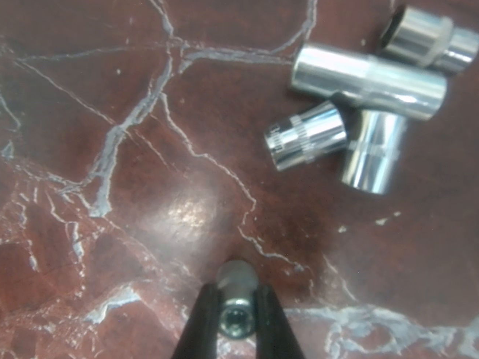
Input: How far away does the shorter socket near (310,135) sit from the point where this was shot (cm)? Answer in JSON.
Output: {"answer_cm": 8.3}
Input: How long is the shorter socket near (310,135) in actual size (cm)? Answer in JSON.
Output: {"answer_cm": 2.6}
